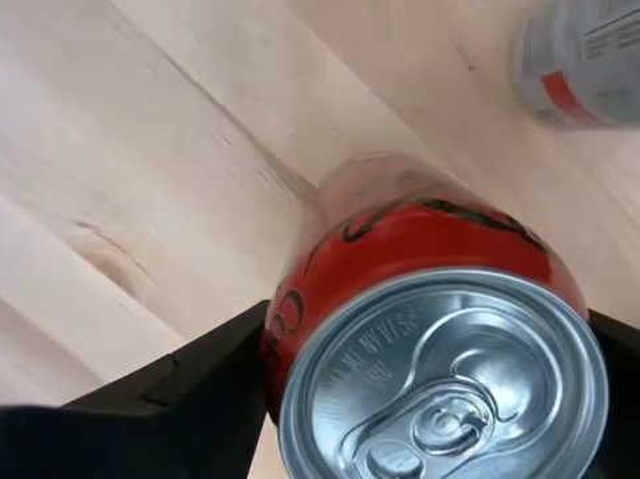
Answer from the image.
Should the silver can seen at 446,387 be slid right or left to be centred horizontally, assuming the camera doesn't move?
A) left
B) right
A)
Moving the silver can seen at 446,387 toward the red can seen at 399,224: up or down, as seen in the picture?
A) down
B) up
B)
